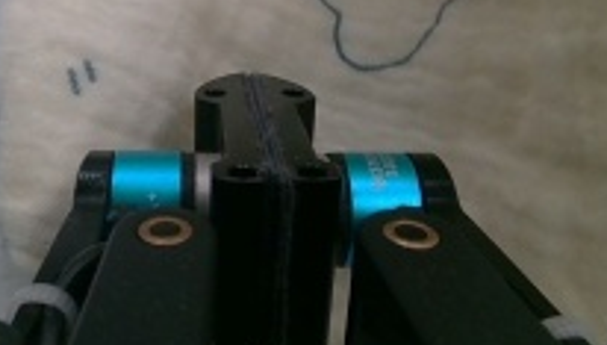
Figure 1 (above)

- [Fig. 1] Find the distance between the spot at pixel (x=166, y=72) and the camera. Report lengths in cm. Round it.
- It's roughly 11 cm from the lens.
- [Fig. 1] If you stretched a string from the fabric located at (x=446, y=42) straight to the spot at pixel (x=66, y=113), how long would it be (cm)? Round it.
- It comes to 7 cm.
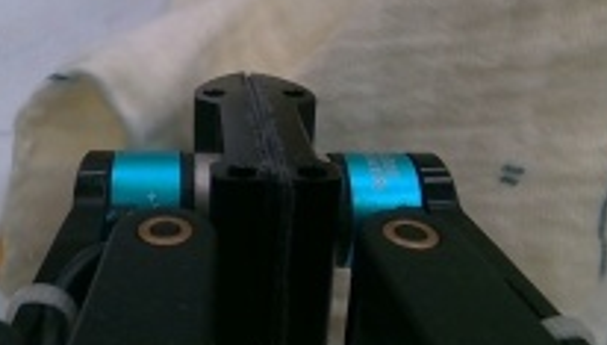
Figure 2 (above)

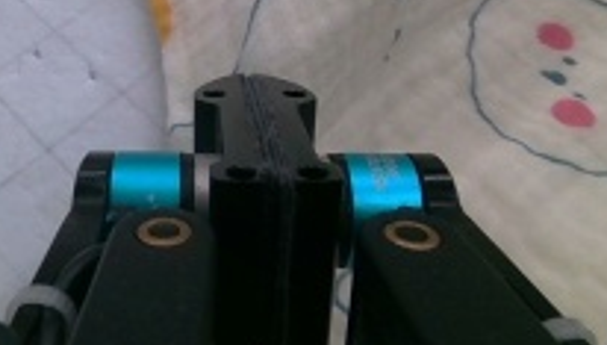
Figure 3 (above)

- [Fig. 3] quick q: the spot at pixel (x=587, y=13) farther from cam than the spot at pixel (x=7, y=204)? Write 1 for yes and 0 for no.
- 1
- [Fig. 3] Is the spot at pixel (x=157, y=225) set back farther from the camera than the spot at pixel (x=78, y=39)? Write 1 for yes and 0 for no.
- 0
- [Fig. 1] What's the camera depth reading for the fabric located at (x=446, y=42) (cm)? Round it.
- That's 12 cm.
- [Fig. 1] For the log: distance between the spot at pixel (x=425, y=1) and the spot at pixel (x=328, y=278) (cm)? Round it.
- About 7 cm, straight-line.
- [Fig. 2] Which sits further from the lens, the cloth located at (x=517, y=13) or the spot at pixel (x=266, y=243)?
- The cloth located at (x=517, y=13) is the farther one.
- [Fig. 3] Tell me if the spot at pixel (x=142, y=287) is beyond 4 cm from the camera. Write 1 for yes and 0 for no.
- 1
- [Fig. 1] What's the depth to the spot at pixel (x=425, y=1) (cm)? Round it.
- Roughly 13 cm.
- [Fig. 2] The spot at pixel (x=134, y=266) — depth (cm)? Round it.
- The depth is 7 cm.
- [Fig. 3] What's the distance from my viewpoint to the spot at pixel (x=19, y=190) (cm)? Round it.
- That's 12 cm.
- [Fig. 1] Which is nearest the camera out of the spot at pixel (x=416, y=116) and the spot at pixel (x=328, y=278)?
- The nearer one is the spot at pixel (x=328, y=278).
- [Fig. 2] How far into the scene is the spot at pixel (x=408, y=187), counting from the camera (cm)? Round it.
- I'd estimate 9 cm.
